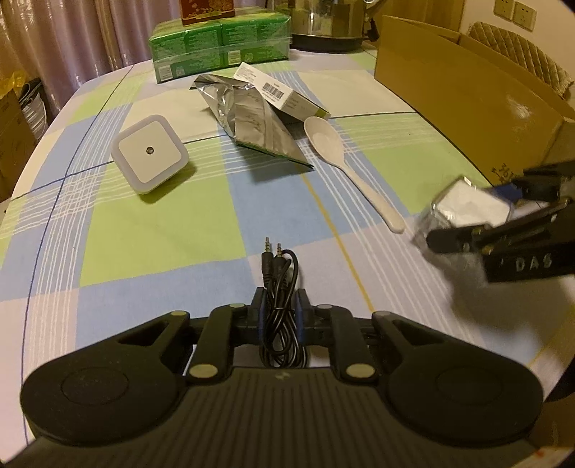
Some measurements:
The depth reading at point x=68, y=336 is 14.5 cm.
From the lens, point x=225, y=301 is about 17.1 cm away.
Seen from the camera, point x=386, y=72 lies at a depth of 37.2 cm.
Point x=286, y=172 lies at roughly 24.9 cm from the camera.
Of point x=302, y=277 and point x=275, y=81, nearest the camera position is point x=302, y=277.
